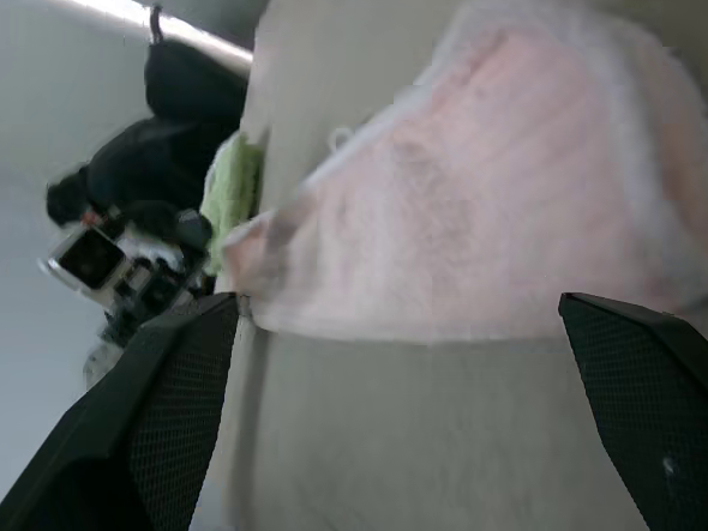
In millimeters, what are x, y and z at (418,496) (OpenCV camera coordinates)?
(26, 95, 195)

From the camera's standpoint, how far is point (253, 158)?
630mm

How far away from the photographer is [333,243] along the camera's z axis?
300 millimetres

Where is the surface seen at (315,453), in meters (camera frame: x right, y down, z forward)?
(-0.024, 0.114, 0.287)

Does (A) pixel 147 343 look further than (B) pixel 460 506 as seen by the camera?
No

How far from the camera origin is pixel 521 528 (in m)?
0.148

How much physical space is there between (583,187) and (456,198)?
0.056 metres

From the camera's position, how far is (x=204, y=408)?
8.0 centimetres

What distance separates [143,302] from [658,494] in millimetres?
360

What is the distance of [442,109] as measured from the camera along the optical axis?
7.74 inches

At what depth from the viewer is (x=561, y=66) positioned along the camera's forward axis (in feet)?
0.494

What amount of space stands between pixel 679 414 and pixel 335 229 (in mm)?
244

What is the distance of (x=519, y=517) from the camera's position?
0.150 metres

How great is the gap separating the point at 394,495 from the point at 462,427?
0.054m

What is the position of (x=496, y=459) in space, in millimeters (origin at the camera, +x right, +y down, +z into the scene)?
(49, 67, 163)

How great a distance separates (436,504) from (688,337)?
14.0 cm

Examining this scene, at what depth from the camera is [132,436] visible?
2.28 inches

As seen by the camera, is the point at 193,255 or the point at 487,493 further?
the point at 193,255

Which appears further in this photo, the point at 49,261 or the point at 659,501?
the point at 49,261

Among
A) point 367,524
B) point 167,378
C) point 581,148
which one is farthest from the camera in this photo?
point 367,524

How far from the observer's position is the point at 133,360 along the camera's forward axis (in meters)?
0.068

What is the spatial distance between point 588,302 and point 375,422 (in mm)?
162

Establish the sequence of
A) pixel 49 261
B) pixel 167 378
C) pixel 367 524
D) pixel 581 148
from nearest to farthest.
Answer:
pixel 167 378 < pixel 581 148 < pixel 367 524 < pixel 49 261
